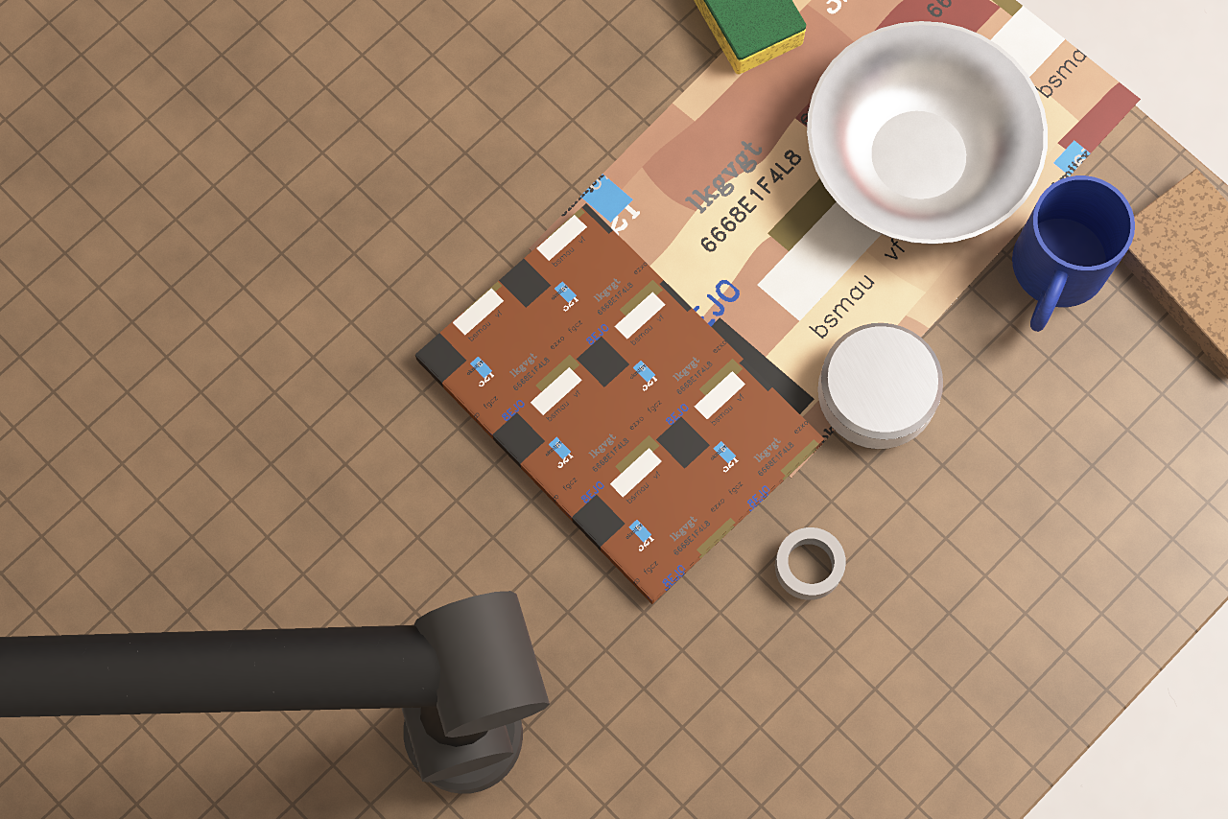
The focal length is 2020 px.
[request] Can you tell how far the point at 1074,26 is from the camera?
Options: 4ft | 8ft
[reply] 8ft
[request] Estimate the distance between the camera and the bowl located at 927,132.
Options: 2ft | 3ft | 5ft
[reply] 5ft
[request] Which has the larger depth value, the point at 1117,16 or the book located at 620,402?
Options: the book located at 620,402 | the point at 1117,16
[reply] the point at 1117,16
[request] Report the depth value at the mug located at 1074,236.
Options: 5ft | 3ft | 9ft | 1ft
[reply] 5ft
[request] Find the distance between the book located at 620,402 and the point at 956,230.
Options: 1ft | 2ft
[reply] 1ft
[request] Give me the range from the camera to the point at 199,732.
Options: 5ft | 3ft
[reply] 5ft
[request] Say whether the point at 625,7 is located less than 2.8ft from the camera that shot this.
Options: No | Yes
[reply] No
